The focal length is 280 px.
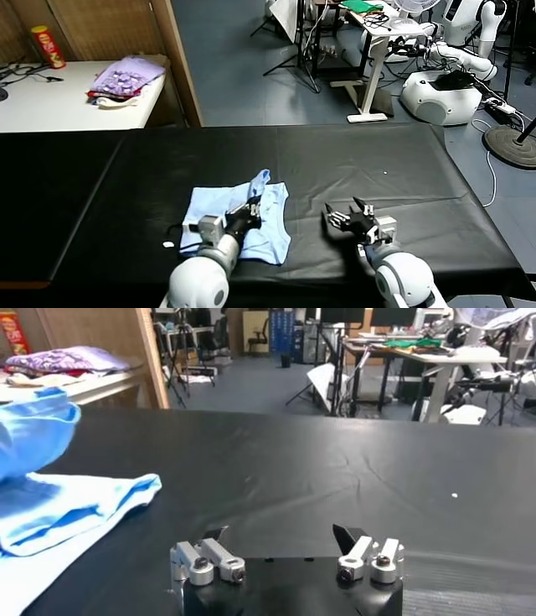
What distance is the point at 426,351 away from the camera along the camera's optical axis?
4.485 feet

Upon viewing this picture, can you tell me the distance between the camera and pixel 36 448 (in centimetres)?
26.0

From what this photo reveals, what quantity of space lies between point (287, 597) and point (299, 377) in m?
4.87

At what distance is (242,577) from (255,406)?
3.27 metres

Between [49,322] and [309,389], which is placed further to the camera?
[309,389]

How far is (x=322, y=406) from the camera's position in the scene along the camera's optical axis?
3.28m

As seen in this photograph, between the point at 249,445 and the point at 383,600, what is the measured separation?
1.107 ft

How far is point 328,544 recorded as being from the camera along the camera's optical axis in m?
0.26

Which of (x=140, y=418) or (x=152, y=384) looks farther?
(x=152, y=384)

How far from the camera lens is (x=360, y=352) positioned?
6.377 ft

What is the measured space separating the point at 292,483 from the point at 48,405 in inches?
10.57

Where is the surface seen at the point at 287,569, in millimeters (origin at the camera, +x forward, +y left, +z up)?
(157, -10, -59)

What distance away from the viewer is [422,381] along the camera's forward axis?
77.99 inches

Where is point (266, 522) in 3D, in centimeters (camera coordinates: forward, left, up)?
(28.3, 0.3, -5.8)

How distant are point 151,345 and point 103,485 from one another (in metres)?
0.87

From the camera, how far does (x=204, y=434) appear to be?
0.49 meters

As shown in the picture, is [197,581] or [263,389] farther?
[263,389]

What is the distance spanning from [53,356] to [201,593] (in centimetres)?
106.9

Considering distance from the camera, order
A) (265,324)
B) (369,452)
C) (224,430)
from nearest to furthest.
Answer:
(369,452) → (224,430) → (265,324)

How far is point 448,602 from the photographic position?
8.01 inches

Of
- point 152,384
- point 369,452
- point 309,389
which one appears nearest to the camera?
point 369,452

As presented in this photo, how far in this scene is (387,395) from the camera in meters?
3.49

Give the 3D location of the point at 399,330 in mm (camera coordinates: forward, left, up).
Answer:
(3425, -1628, 1705)
